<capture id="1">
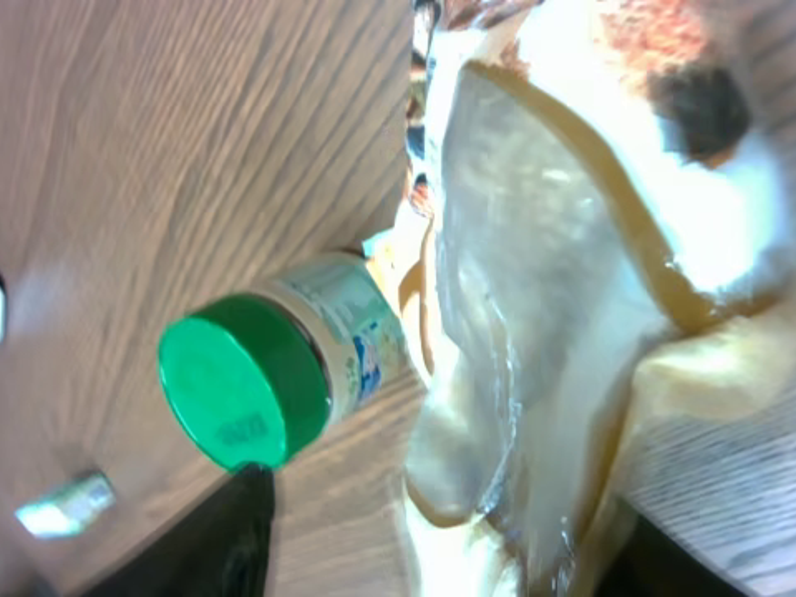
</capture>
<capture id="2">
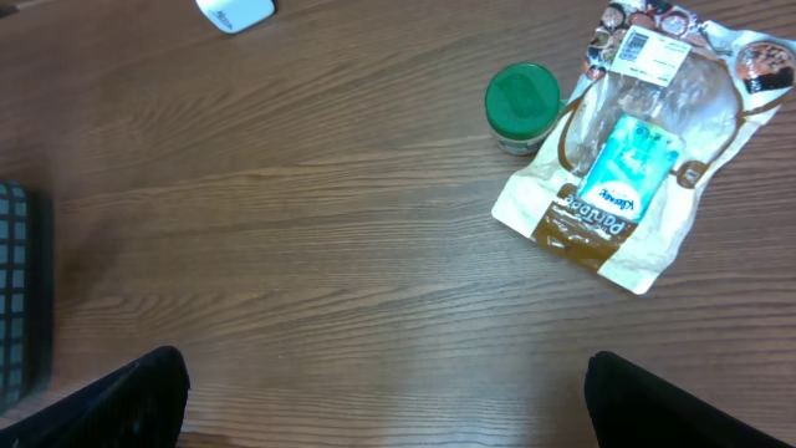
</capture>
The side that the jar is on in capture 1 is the left.
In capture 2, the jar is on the right.
